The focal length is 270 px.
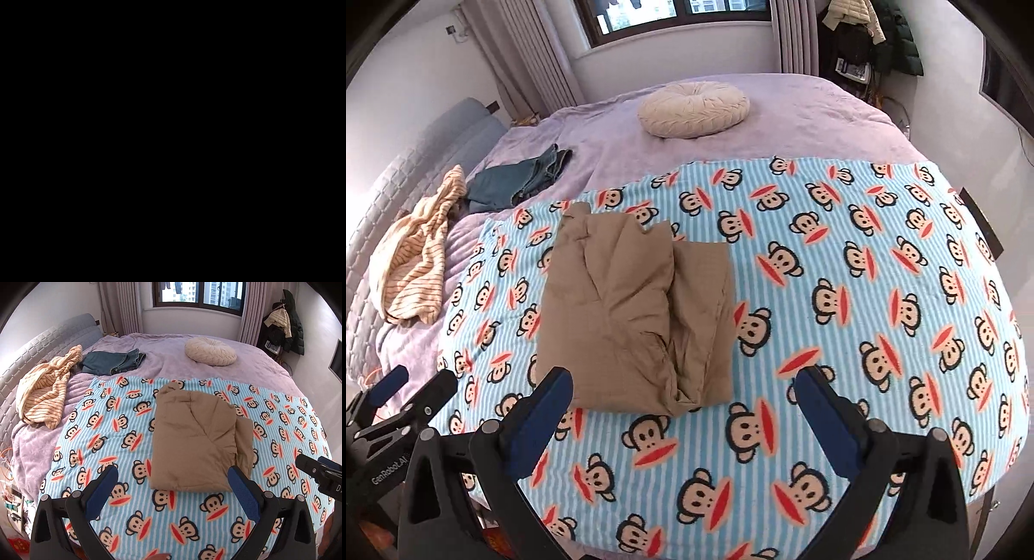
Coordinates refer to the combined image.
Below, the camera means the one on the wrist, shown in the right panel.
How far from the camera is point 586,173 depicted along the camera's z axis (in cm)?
73.6

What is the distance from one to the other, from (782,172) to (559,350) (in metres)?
0.58

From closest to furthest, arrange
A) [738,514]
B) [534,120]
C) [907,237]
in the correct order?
[738,514] < [907,237] < [534,120]

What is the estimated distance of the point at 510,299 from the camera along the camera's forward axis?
1.769 feet

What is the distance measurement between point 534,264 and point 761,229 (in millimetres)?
522

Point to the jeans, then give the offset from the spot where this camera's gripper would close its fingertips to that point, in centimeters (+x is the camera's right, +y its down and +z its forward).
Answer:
[518, 181], offset (-62.6, -46.4, 66.7)

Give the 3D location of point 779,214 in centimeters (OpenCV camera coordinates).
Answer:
(19.3, -16.1, 49.0)

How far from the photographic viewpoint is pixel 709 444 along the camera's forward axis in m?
0.31

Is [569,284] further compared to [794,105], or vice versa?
[794,105]

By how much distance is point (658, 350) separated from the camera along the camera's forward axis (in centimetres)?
31.6

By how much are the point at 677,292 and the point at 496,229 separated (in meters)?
0.70

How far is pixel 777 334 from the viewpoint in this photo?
1.241 feet

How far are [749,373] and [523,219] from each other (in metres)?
0.70

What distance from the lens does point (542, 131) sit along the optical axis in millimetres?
1065

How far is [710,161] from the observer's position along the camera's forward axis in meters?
0.62

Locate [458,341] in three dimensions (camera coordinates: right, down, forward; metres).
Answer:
(-0.568, 0.119, 0.479)

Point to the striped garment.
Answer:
(415, 255)

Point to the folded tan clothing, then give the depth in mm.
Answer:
(639, 318), 321 mm

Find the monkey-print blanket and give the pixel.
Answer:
(862,302)

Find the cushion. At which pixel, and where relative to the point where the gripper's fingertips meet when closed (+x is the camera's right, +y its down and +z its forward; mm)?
(695, 110), offset (33, -573, 509)

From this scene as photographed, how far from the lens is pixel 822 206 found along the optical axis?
1.584 ft

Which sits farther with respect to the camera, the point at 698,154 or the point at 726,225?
the point at 698,154
